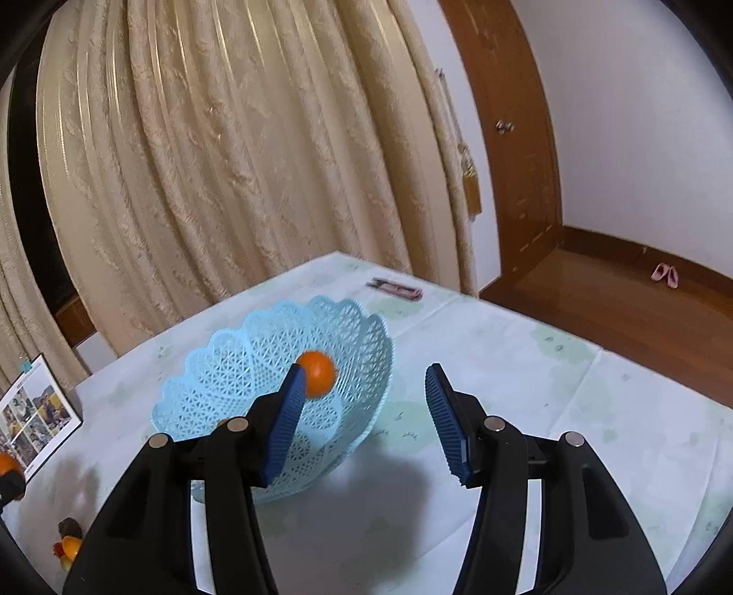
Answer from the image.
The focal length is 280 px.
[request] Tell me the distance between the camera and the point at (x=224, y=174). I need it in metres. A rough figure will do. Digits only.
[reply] 0.57
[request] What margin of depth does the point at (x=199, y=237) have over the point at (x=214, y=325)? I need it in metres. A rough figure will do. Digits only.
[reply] 0.12
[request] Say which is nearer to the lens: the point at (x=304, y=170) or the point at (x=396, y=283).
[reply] point at (x=396, y=283)
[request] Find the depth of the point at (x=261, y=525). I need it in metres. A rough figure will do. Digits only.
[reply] 0.13
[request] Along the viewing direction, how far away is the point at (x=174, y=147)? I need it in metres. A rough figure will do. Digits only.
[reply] 0.51
